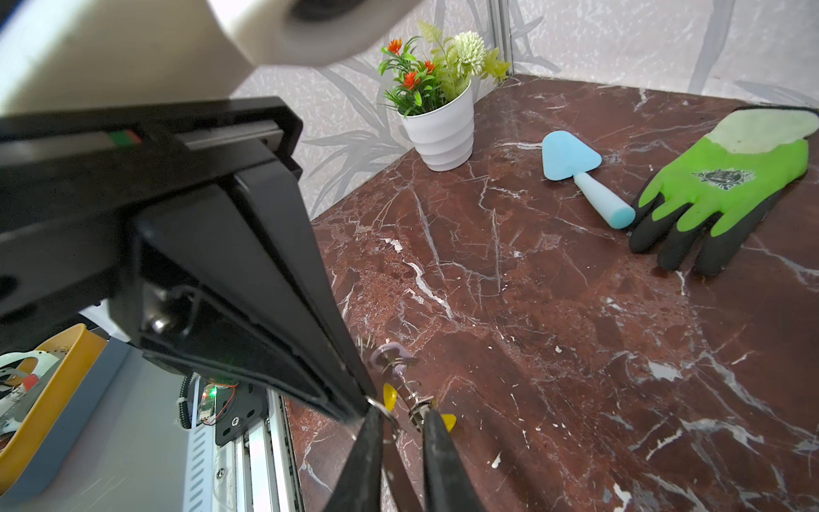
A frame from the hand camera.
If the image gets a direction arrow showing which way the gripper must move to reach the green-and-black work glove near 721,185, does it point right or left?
Right

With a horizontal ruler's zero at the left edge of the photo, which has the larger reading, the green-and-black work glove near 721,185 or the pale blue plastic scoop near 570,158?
The green-and-black work glove

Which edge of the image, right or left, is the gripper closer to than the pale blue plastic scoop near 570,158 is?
Left

